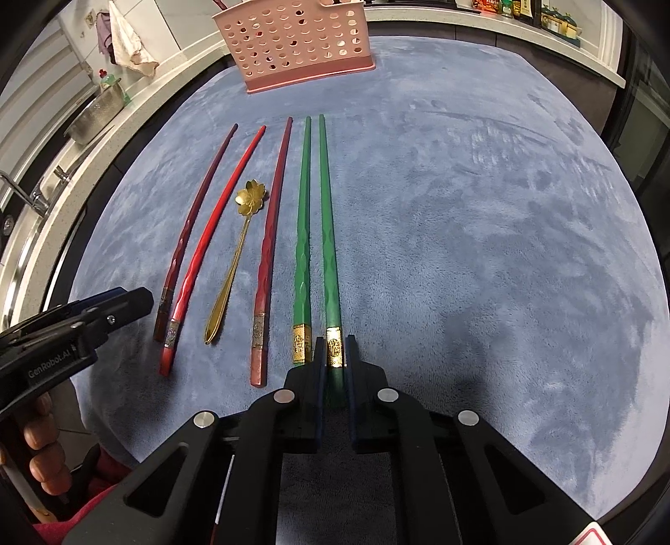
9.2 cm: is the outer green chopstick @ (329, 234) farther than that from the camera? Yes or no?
Yes.
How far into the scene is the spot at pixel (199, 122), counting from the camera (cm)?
28.9
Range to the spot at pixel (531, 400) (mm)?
91
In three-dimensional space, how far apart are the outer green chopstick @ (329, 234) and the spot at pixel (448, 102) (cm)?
19.3
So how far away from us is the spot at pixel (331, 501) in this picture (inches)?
3.6
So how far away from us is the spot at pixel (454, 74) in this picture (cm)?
22.3
